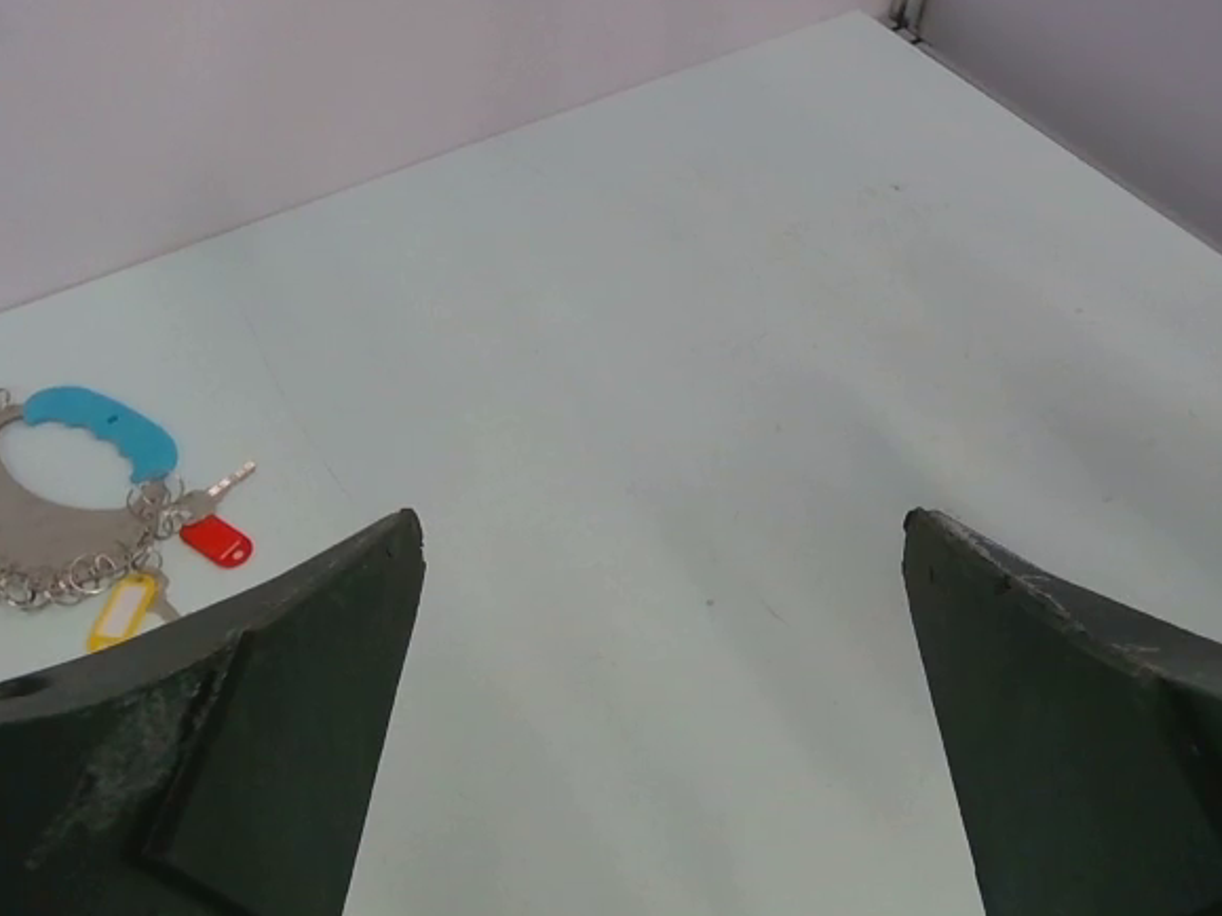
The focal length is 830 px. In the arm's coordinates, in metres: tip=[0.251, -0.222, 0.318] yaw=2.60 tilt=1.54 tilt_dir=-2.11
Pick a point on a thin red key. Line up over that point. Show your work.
Thin red key: pixel (222, 541)
Where the gripper would land: (647, 866)
Gap right in the picture ~ -0.250 m
Gap up in the picture ~ 0.166 m
Picture right, in the arm's axes = (cos(yaw), sin(yaw)) = (cos(2.60), sin(2.60)) = (-0.857, 0.516)
Picture up, in the arm's axes = (-sin(yaw), cos(yaw)) = (-0.516, -0.857)
Move = gap right * picture right + gap up * picture up = -0.250 * (-0.857, 0.516) + 0.166 * (-0.516, -0.857) = (0.129, -0.271) m
Goal = tip + move = (0.251, -0.222) + (0.129, -0.271) = (0.380, -0.493) m
Distance to move = sqrt(0.129**2 + (-0.271)**2) = 0.300 m
Already lined up (within 0.02 m)? 0.300 >= 0.02, so no
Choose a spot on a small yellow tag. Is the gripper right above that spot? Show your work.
Small yellow tag: pixel (131, 594)
Where the gripper would land: (647, 866)
Gap right in the picture ~ -0.290 m
Gap up in the picture ~ 0.133 m
Picture right, in the arm's axes = (cos(yaw), sin(yaw)) = (cos(2.60), sin(2.60)) = (-0.857, 0.516)
Picture up, in the arm's axes = (-sin(yaw), cos(yaw)) = (-0.516, -0.857)
Move = gap right * picture right + gap up * picture up = -0.290 * (-0.857, 0.516) + 0.133 * (-0.516, -0.857) = (0.180, -0.264) m
Goal = tip + move = (0.251, -0.222) + (0.180, -0.264) = (0.431, -0.486) m
Distance to move = sqrt(0.180**2 + (-0.264)**2) = 0.320 m
Lined up (within 0.02 m)? 0.320 >= 0.02, so no
